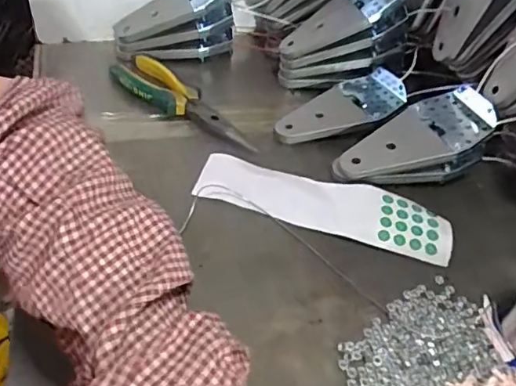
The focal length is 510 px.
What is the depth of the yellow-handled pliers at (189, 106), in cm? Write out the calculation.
Opposite edges: (114, 63), (256, 151)
Actual size parallel to the image plane ≈ 17.8 cm
Size in the image = sqrt((256 - 114)^2 + (151 - 63)^2) = 167 px
Depth = focal length * actual size / size in the image = 510 * 17.8 / 167 = 54.4 cm
